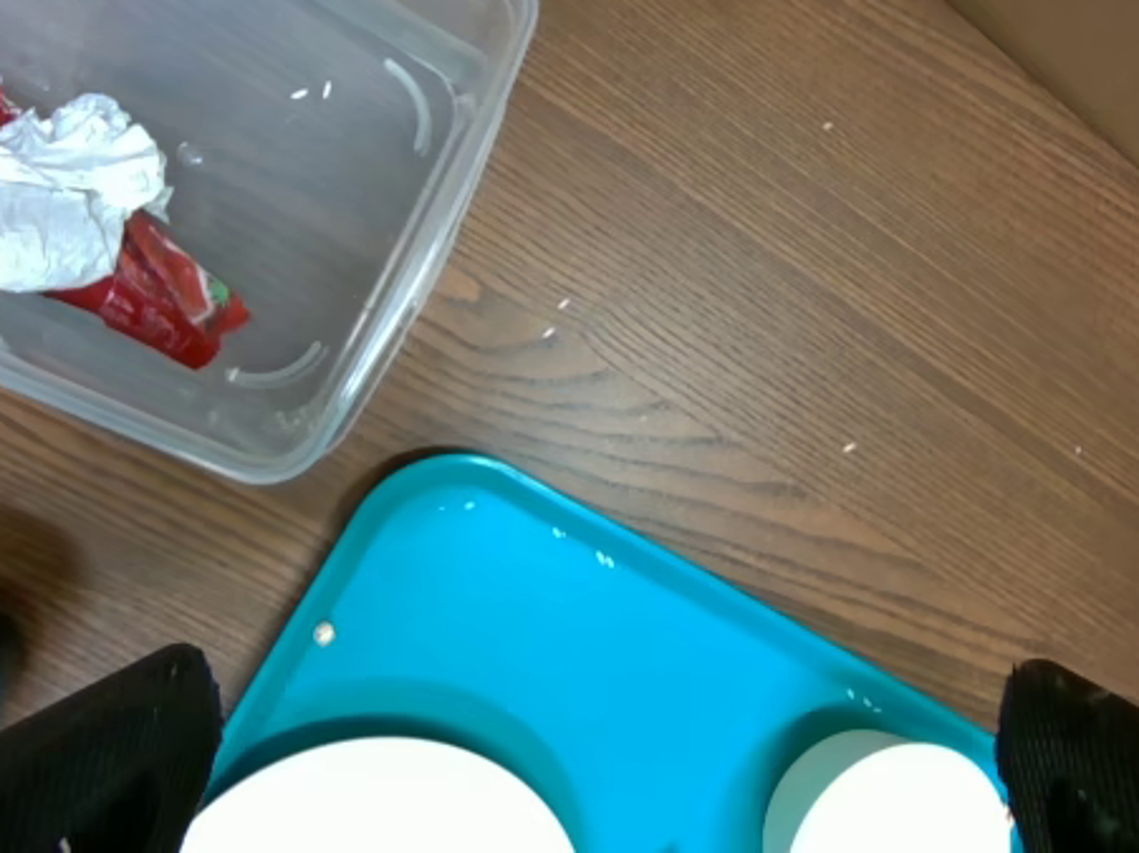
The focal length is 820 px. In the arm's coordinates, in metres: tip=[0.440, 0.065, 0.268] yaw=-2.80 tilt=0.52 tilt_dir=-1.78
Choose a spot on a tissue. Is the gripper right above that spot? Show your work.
Tissue: at (11, 200)
Going straight down, the gripper lands at: (428, 467)
Offset right in the picture ≈ -0.137 m
Offset up in the picture ≈ 0.094 m
Picture right, in the arm's axes = (cos(yaw), sin(yaw)) = (cos(-2.80), sin(-2.80)) = (-0.942, -0.335)
Picture up, in the arm's axes = (-sin(yaw), cos(yaw)) = (0.335, -0.942)
Move = offset right × picture right + offset up × picture up = -0.137 × (-0.942, -0.335) + 0.094 × (0.335, -0.942) = (0.161, -0.043) m
New position = tip + move = (0.440, 0.065) + (0.161, -0.043) = (0.601, 0.022) m
Length of the move = √(0.161² + (-0.043)²) = 0.167 m
Lined up (within 0.02 m)? 0.167 ≥ 0.02, so no
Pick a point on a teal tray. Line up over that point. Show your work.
Teal tray: at (544, 647)
Going straight down, the gripper lands at: (428, 467)
Offset right in the picture ≈ 0.051 m
Offset up in the picture ≈ -0.083 m
Picture right, in the arm's axes = (cos(yaw), sin(yaw)) = (cos(-2.80), sin(-2.80)) = (-0.942, -0.335)
Picture up, in the arm's axes = (-sin(yaw), cos(yaw)) = (0.335, -0.942)
Move = offset right × picture right + offset up × picture up = 0.051 × (-0.942, -0.335) + (-0.083) × (0.335, -0.942) = (-0.076, 0.061) m
New position = tip + move = (0.440, 0.065) + (-0.076, 0.061) = (0.364, 0.126) m
Length of the move = √((-0.076)² + 0.061²) = 0.097 m
Lined up before the move (within 0.02 m)? 0.097 ≥ 0.02, so no
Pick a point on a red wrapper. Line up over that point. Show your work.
Red wrapper: at (162, 301)
Going straight down, the gripper lands at: (428, 467)
Offset right in the picture ≈ -0.098 m
Offset up in the picture ≈ 0.066 m
Picture right, in the arm's axes = (cos(yaw), sin(yaw)) = (cos(-2.80), sin(-2.80)) = (-0.942, -0.335)
Picture up, in the arm's axes = (-sin(yaw), cos(yaw)) = (0.335, -0.942)
Move = offset right × picture right + offset up × picture up = -0.098 × (-0.942, -0.335) + 0.066 × (0.335, -0.942) = (0.114, -0.029) m
New position = tip + move = (0.440, 0.065) + (0.114, -0.029) = (0.554, 0.036) m
Length of the move = √(0.114² + (-0.029)²) = 0.118 m
Lined up before the move (within 0.02 m)? 0.118 ≥ 0.02, so no
